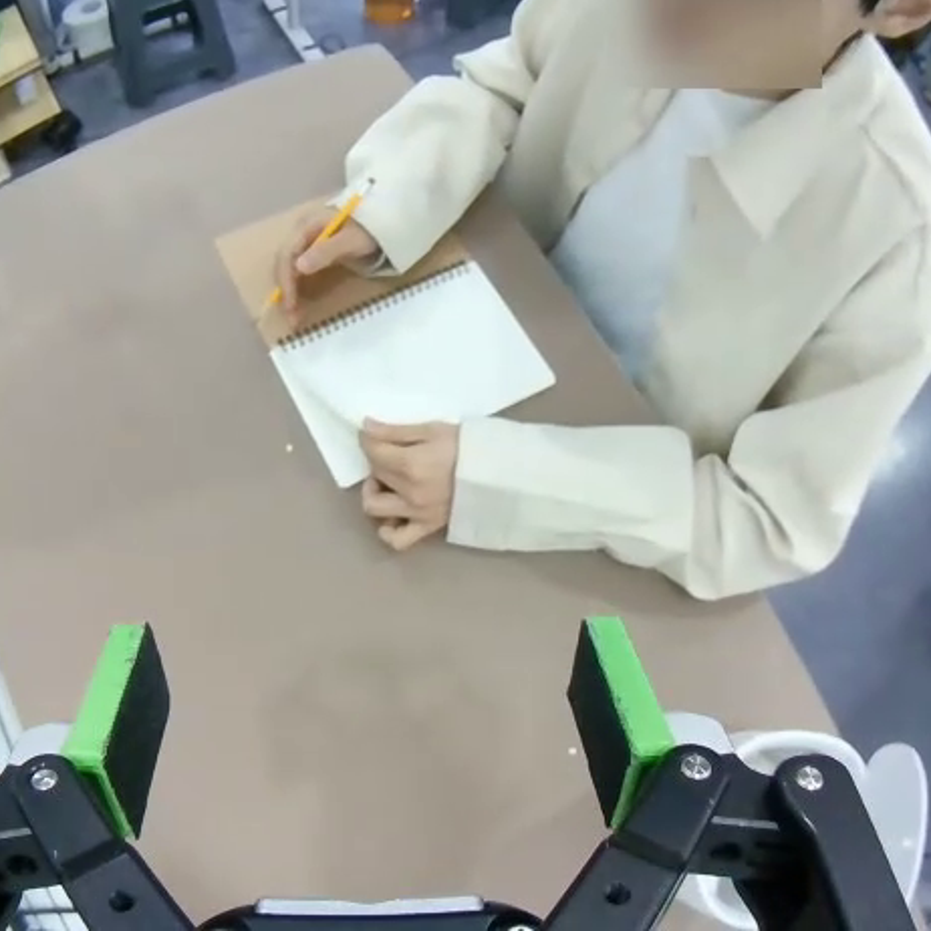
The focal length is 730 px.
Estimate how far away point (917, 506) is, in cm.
159.4
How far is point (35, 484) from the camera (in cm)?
56.2
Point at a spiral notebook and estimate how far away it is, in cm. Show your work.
Position in the image: (424, 345)
Endpoints: (295, 403), (500, 300)
Apparent span = sqrt((500 - 295)^2 + (403 - 300)^2) = 229 px
Physical span: about 20.6 cm
Depth = focal length * physical span / apparent span = 730 * 20.6 / 229 = 65.7 cm
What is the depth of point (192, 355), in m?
0.613
